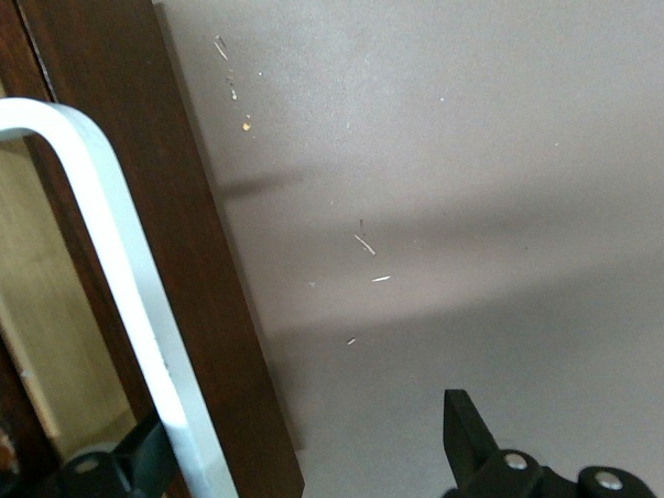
Which way should you move, and how far in each direction, so you point directly at the small white scrap at 218,41?
A. left 0.063 m; down 0.168 m
B. left 0.063 m; up 0.168 m
C. right 0.063 m; down 0.168 m
D. right 0.063 m; up 0.168 m
Answer:
B. left 0.063 m; up 0.168 m
How far is the small white scrap at 218,41 in front of your fingers, counting only the direction they point?
A. 0.166 m
B. 0.289 m
C. 0.503 m
D. 0.095 m
Answer:
D. 0.095 m
